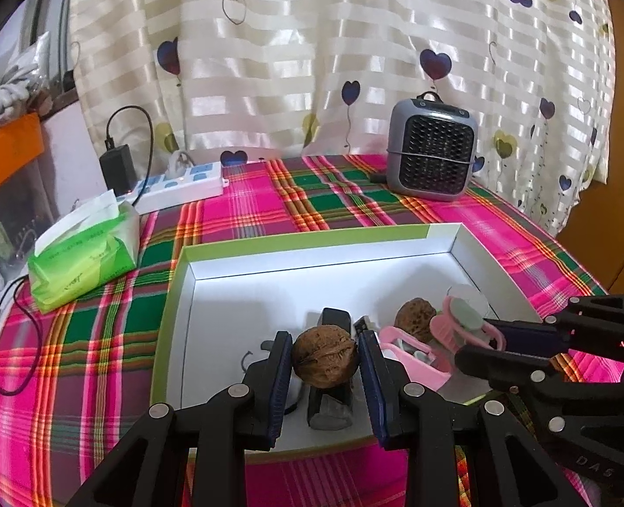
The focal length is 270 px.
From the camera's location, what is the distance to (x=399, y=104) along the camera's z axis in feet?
0.92

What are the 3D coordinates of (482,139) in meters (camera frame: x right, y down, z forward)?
(0.365, -0.255, 0.461)

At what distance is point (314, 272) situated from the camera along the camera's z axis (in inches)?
8.48

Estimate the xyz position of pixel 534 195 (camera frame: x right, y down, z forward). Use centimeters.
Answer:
(73.1, -20.7, 65.0)

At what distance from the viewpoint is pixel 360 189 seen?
34.8 centimetres

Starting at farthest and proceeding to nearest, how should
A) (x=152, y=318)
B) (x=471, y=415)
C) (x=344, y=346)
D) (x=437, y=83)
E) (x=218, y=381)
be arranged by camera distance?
(x=437, y=83) → (x=152, y=318) → (x=218, y=381) → (x=344, y=346) → (x=471, y=415)

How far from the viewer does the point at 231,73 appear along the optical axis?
31.5 cm

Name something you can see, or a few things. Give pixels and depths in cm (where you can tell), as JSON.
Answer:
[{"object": "white power strip", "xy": [181, 186], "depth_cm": 31.3}, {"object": "green tissue pack", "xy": [85, 258]}, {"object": "grey fan heater", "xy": [432, 157], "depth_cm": 29.5}, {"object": "brown walnut", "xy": [325, 362], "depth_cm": 10.2}]

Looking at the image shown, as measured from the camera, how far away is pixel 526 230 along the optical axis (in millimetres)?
293

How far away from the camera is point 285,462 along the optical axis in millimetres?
105

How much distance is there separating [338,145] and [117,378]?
46.8 cm

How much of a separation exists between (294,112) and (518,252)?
0.38 metres

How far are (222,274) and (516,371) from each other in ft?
0.68

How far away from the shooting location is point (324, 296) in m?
0.20

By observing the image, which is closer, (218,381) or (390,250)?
(218,381)

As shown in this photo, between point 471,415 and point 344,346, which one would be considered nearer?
point 471,415

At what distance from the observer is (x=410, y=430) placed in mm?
60

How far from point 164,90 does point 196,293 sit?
33.3 cm
